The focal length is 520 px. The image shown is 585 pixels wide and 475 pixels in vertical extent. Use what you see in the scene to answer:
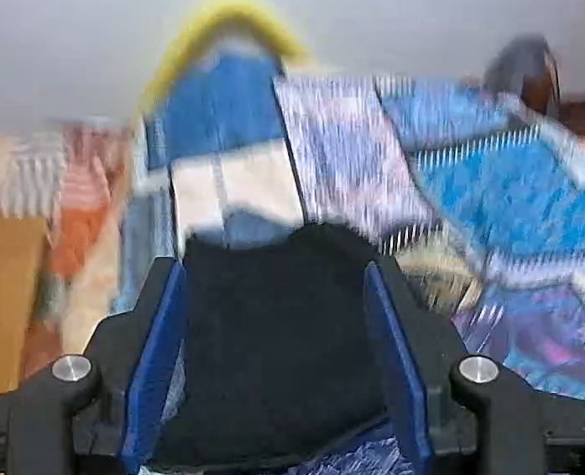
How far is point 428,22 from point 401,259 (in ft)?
4.200

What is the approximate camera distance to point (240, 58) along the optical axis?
852mm

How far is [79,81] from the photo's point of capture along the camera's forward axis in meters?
1.438

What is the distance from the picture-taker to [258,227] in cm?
60.3

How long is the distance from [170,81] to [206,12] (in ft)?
0.798

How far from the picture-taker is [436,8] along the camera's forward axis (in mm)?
1549

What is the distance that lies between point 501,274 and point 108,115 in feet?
4.507

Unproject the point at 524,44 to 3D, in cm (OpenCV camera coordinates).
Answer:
(81.8, -63.9, 157.1)

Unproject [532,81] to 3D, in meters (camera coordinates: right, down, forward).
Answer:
(0.566, -0.342, 1.073)

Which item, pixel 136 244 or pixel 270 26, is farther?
pixel 270 26

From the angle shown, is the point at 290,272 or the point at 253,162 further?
the point at 253,162

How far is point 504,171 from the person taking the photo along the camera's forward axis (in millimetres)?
677

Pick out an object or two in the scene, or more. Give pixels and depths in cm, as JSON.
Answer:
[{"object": "dark navy pants", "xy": [274, 347], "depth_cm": 44.1}, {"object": "patchwork bedspread", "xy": [517, 188], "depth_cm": 64.5}]

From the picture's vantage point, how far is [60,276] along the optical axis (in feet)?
2.402

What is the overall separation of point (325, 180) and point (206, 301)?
0.906ft

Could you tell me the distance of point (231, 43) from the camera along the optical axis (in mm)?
1459

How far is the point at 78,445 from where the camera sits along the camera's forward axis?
0.072 m
